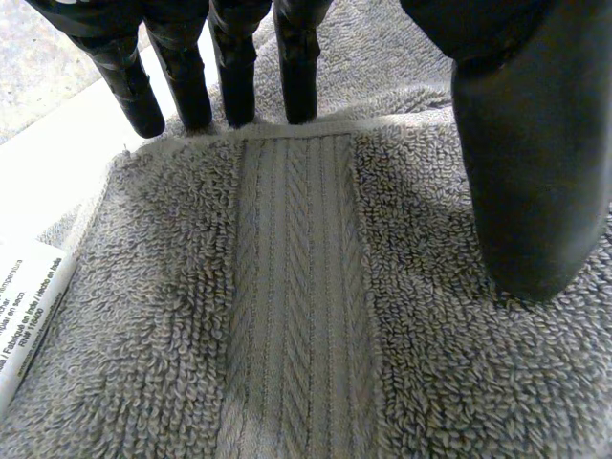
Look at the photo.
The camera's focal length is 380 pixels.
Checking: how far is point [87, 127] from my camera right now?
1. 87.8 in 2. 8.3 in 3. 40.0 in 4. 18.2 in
4. 18.2 in
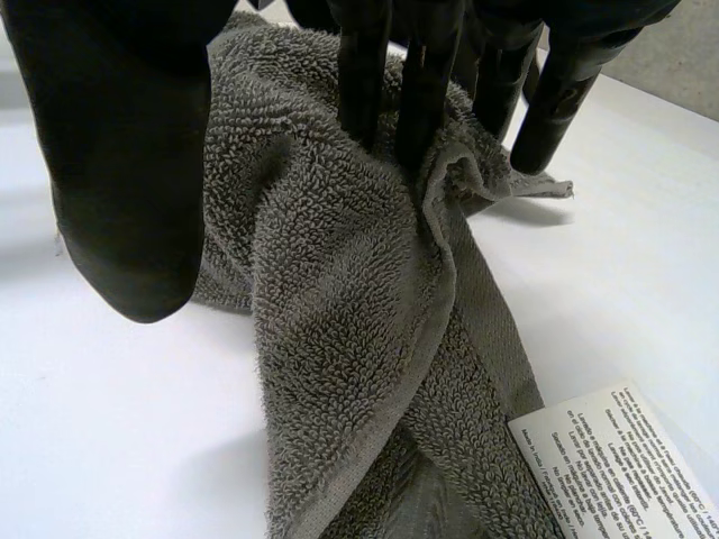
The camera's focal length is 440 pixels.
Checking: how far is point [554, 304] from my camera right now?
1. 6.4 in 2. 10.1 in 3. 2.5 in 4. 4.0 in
2. 10.1 in
